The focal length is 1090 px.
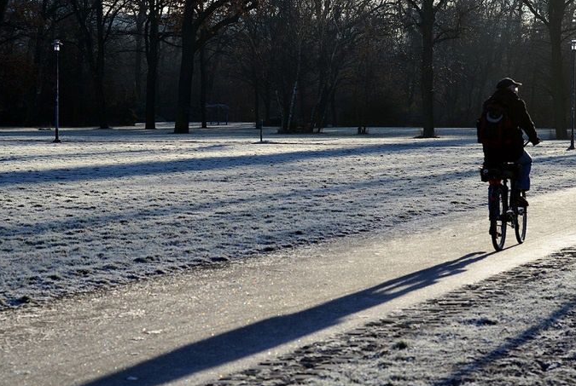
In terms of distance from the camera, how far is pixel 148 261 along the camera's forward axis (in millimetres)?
10847

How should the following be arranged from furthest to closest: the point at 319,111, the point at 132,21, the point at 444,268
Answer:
the point at 132,21 → the point at 319,111 → the point at 444,268

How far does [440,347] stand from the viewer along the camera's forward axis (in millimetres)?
6797

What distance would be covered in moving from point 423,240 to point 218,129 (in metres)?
52.4

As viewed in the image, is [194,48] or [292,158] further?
[194,48]

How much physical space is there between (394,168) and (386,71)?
147 feet

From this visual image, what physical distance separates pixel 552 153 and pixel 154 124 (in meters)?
29.8

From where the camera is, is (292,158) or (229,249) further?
(292,158)

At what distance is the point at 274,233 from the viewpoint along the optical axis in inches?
514

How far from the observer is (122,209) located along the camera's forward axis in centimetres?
1548

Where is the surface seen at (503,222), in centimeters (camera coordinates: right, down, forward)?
(236, 33, 1181)

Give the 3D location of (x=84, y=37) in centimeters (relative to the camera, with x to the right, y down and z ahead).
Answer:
(-1137, -876, 6194)

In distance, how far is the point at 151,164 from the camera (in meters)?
25.7

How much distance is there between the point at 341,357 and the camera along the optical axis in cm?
661

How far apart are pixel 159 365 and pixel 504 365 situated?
80.6 inches

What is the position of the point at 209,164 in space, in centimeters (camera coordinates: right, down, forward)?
(-190, -70, 2655)

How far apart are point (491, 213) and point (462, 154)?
2099cm

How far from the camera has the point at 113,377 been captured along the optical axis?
247 inches

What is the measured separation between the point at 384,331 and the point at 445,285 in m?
2.13

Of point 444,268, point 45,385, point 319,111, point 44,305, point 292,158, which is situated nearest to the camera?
point 45,385

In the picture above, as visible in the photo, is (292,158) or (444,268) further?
(292,158)

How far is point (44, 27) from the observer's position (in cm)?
6180

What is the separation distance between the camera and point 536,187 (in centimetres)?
2077
